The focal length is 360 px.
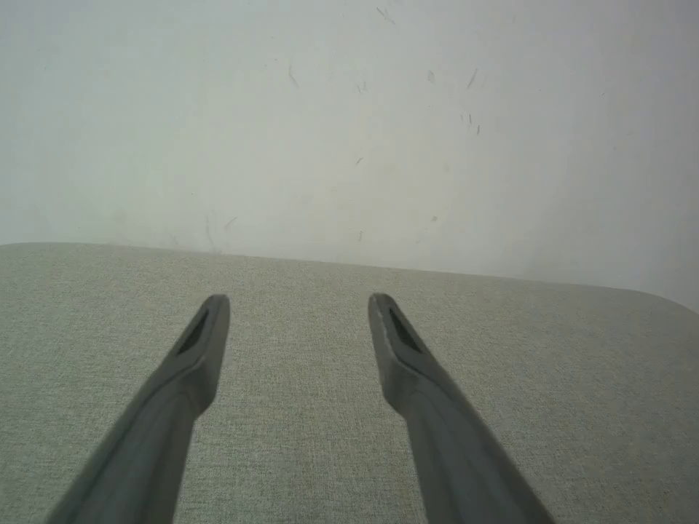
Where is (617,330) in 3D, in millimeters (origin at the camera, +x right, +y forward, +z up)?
(283, 406, -73)

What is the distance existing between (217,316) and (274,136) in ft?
1.64

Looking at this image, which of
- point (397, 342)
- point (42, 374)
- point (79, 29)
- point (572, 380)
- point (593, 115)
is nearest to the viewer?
point (397, 342)

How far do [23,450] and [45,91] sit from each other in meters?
0.51

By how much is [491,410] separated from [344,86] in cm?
45.0

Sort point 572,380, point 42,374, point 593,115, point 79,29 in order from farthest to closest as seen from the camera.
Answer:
point 593,115
point 79,29
point 572,380
point 42,374

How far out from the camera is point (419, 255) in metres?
0.68

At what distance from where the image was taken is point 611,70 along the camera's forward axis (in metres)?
0.56

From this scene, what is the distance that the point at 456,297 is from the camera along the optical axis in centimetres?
42.0

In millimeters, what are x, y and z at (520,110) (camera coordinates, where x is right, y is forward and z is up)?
(262, 573, 235)

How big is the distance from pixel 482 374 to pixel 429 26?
45.6cm

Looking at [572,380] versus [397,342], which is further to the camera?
[572,380]

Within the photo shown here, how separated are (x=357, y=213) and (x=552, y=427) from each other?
0.42 metres

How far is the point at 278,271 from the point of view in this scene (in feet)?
1.38

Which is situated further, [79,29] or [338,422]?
[79,29]

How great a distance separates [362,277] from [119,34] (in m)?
0.46

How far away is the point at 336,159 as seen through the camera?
569mm

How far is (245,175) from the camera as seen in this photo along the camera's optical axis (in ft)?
1.83

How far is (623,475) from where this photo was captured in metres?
0.25

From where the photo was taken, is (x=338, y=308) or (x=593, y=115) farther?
(x=593, y=115)

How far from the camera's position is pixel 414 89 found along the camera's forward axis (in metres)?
0.53

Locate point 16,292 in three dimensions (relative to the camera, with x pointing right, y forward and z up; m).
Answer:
(-0.326, 0.314, -0.031)

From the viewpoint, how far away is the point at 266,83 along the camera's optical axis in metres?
0.49
